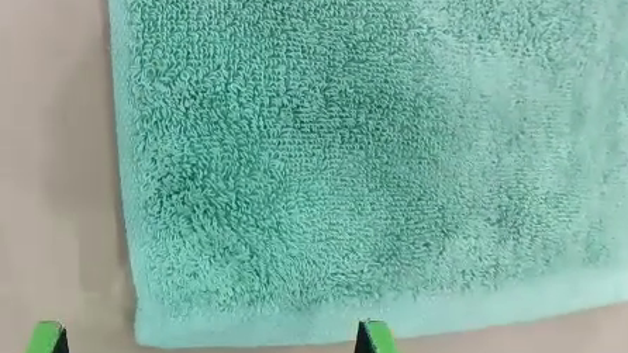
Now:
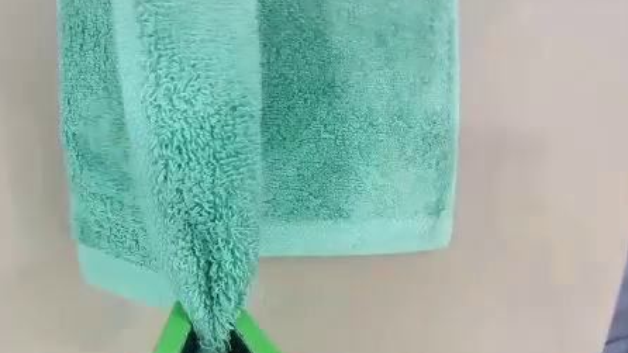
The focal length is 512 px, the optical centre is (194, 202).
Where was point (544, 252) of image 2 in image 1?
out of view
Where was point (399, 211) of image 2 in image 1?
out of view
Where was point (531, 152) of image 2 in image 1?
out of view
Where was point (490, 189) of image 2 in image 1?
out of view
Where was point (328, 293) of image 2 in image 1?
out of view
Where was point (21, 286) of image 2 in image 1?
out of view
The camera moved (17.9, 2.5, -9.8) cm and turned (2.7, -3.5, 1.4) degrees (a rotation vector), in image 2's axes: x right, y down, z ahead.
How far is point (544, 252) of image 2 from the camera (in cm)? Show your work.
Same point in image 1: out of view, so can't triangulate
Depth by eye ≈ 24.3 cm
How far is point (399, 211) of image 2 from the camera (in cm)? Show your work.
Same point in image 1: out of view, so can't triangulate
Depth by eye ≈ 24.0 cm
